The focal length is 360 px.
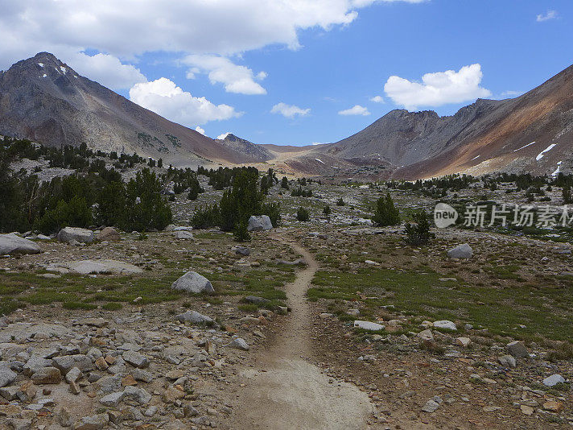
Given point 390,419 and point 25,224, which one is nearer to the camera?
point 390,419

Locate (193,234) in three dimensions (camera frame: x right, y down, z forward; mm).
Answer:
(-7563, 1616, 29258)

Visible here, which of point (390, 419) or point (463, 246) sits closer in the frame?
point (390, 419)

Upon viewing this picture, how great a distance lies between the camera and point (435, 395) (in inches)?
287

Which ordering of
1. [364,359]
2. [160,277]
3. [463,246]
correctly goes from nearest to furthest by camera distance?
[364,359] < [160,277] < [463,246]

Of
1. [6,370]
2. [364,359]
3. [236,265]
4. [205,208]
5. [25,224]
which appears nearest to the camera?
[6,370]

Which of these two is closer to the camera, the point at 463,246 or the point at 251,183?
the point at 463,246

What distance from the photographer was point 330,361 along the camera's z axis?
30.0ft

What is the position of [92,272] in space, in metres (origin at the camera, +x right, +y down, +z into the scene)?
(-8.28, 2.46, 15.37)

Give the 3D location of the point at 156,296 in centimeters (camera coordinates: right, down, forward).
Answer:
(-449, 282, 1243)

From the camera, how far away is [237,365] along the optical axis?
27.4ft

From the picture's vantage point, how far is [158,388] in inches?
266

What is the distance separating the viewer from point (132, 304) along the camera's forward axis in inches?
450

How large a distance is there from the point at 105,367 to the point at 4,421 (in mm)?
1871

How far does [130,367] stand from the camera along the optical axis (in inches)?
283

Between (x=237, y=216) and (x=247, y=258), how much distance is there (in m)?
11.1

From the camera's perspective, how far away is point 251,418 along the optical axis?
6.47 metres

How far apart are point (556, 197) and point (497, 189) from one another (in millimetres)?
11854

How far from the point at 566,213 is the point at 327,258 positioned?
2713 cm

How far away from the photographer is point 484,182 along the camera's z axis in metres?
61.9

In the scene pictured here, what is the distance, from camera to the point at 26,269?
14.9 metres

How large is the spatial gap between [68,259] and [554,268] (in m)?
25.9

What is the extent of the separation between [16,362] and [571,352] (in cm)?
1228
